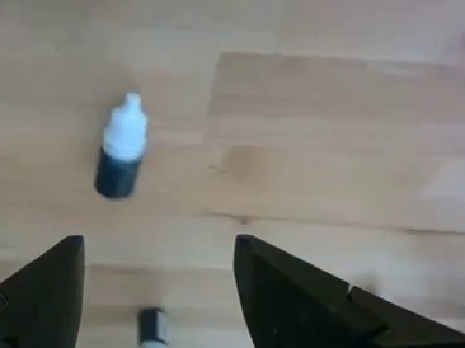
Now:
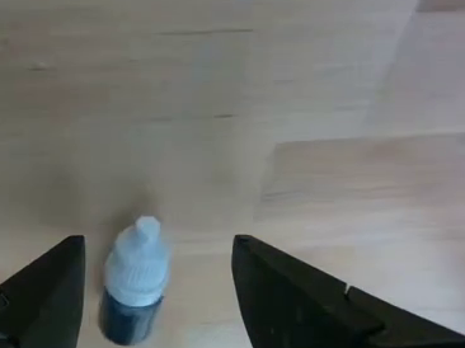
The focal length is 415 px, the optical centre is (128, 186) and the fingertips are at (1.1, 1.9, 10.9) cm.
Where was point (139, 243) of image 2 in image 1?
[126, 108]
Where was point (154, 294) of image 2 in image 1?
[135, 149]
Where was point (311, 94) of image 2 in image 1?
[239, 16]
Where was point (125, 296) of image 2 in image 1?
[114, 150]
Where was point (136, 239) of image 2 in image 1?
[123, 106]
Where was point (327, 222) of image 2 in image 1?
[256, 123]
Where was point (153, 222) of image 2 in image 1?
[136, 96]
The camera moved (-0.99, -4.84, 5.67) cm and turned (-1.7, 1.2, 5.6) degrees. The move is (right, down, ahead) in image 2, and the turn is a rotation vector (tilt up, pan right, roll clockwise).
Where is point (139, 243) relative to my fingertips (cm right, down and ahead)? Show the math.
Match in image 1: (126, 108)
Lens distortion: small
Corrected for the turn = (126, 108) rotated by (1.7, -1.2, -5.6) degrees = (109, 96)
Shift in y = 96 - 243 = -147 px
Pixels from centre = 96 - 186 = -90 px
Depth = (focal length × move down - pixels from centre × move ahead) / shift = (415 × (-4.84) - (-90) × 5.67) / (-147) = (-2008.6 - (-510.3)) / (-147) = -1498.3 / (-147) = 10.2 cm
Right of the camera = (x - centre x) × depth / focal length = (139 - 128) × 10.2 / 415 = 0.3 cm
Down from the camera = (y - centre y) × depth / focal length = (243 - 186) × 10.2 / 415 = 1.4 cm
From the fingertips = (right, down, depth) - fingertips = (0.3, 1.4, 10.2) - (1.1, 1.9, 10.9) = (-0.8, -0.5, -0.7) cm
Would the fingertips close on that exact spot? yes
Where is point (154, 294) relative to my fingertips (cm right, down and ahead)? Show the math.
Match in image 1: (135, 149)
Lens distortion: small
Corrected for the turn = (135, 149) rotated by (1.7, -1.2, -5.6) degrees = (122, 136)
Shift in y = 136 - 294 = -158 px
Pixels from centre = 136 - 186 = -50 px
Depth = (focal length × move down - pixels from centre × move ahead) / shift = (415 × (-4.84) - (-50) × 5.67) / (-158) = (-2008.6 - (-283.5)) / (-158) = -1725.1 / (-158) = 10.9 cm
Right of the camera = (x - centre x) × depth / focal length = (154 - 128) × 10.9 / 415 = 0.7 cm
Down from the camera = (y - centre y) × depth / focal length = (294 - 186) × 10.9 / 415 = 2.8 cm
From the fingertips = (right, down, depth) - fingertips = (0.7, 2.8, 10.9) - (1.1, 1.9, 10.9) = (-0.4, 0.9, 0.0) cm
Would the fingertips close on that exact spot? yes
